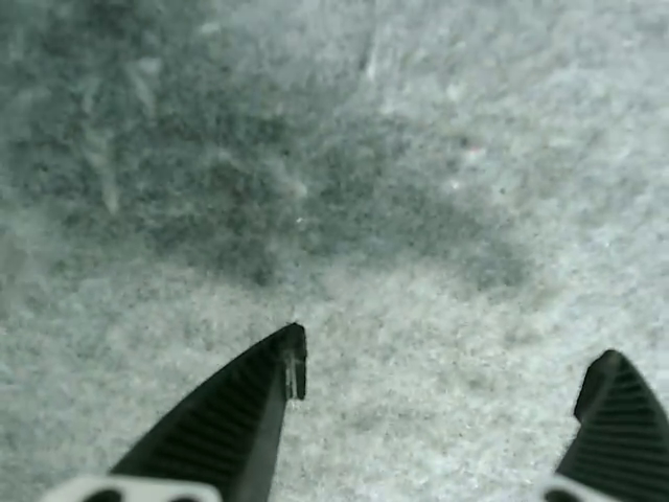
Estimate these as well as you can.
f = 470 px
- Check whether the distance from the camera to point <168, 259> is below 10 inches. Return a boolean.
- True
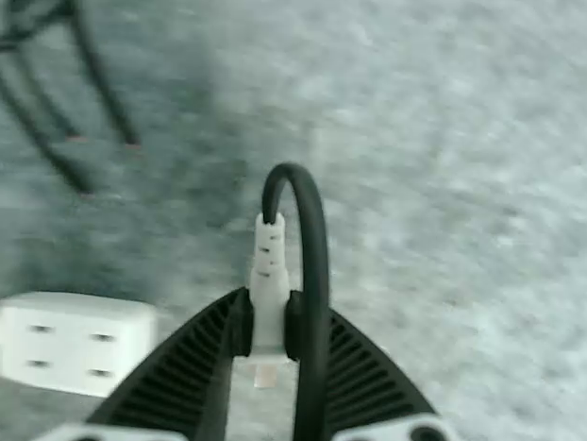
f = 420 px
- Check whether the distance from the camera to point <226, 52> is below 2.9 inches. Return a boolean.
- False
